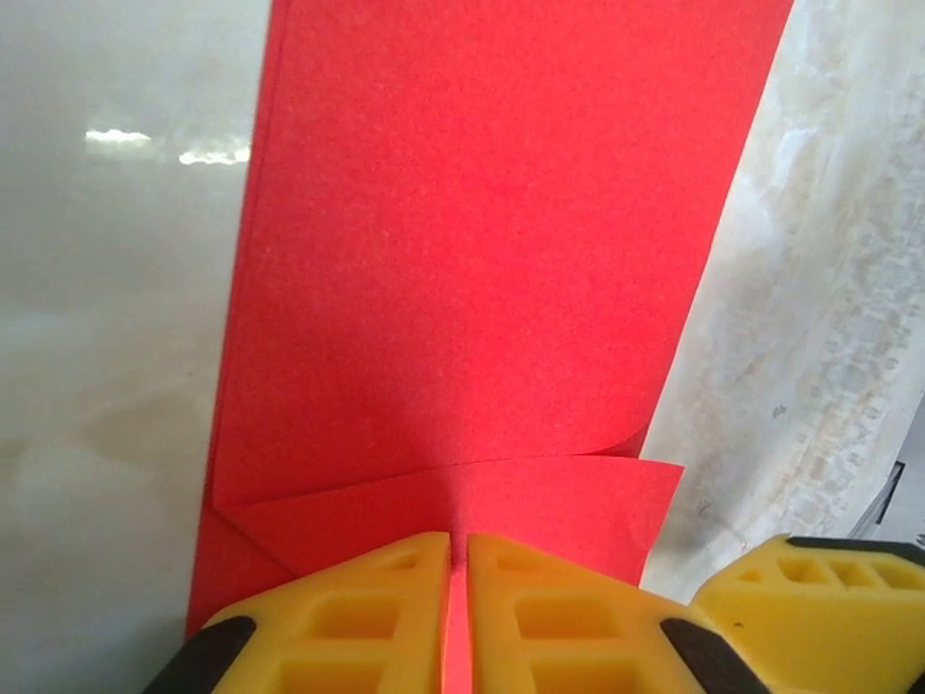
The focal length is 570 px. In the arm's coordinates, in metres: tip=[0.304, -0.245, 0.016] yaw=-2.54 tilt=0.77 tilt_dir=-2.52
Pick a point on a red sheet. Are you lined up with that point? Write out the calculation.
Red sheet: pixel (477, 260)
Going straight down, the gripper lands at: (449, 552)
Gap right in the picture ≈ 0.005 m
Gap up in the picture ≈ 0.048 m
Picture right, in the arm's axes = (cos(yaw), sin(yaw)) = (cos(-2.54), sin(-2.54)) = (-0.824, -0.566)
Picture up, in the arm's axes = (-sin(yaw), cos(yaw)) = (0.566, -0.824)
Move = gap right × picture right + gap up × picture up = 0.005 × (-0.824, -0.566) + 0.048 × (0.566, -0.824) = (0.023, -0.042) m
Goal = tip + move = (0.304, -0.245) + (0.023, -0.042) = (0.327, -0.287) m
Length of the move = √(0.023² + (-0.042)²) = 0.048 m
Lined up (within 0.02 m)? 0.048 ≥ 0.02, so no
